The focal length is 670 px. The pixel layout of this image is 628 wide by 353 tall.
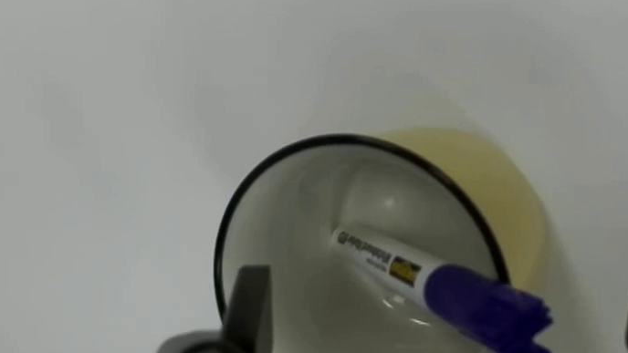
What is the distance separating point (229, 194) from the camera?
0.318 meters

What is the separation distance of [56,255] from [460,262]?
0.787 feet

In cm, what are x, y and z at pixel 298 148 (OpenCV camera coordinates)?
(-0.5, -0.8, 19.5)

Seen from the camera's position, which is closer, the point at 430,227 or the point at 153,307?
the point at 430,227

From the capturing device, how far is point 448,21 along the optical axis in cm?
25.4

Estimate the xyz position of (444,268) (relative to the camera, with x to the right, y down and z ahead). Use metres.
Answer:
(0.036, 0.026, 0.184)

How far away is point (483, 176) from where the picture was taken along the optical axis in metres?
0.250

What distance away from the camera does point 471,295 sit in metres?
0.168

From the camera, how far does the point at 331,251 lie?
274 millimetres

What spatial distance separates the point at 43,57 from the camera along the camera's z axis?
1.179 feet

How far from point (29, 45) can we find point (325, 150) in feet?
0.770

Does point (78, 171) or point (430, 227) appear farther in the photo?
point (78, 171)

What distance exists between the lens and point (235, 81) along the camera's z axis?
305 mm

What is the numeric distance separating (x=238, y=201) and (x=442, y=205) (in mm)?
91

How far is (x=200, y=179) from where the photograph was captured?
1.065 ft

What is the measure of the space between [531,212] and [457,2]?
0.083 m

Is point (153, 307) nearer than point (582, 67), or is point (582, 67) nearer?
point (582, 67)

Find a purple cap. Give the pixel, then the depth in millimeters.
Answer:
(435, 286), 181 millimeters
